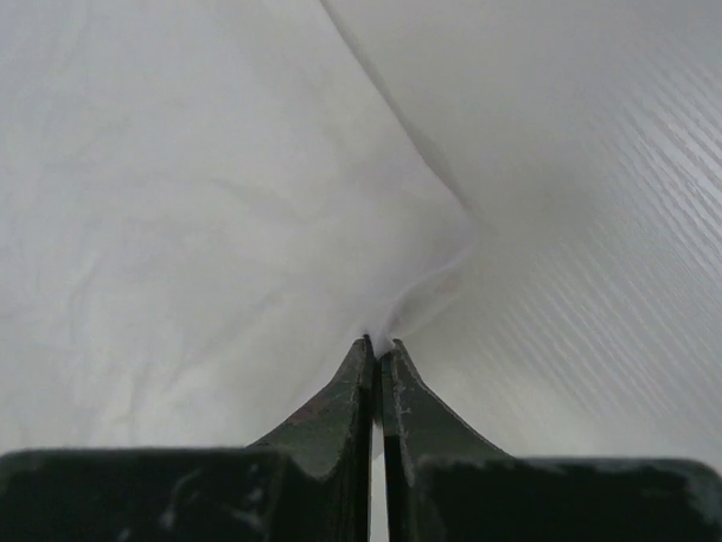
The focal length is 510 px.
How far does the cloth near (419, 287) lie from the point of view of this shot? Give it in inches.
8.1 in

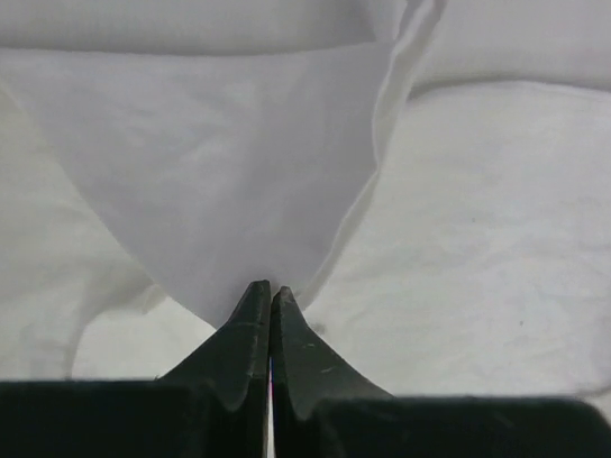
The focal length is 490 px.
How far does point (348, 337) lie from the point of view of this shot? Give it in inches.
11.4 in

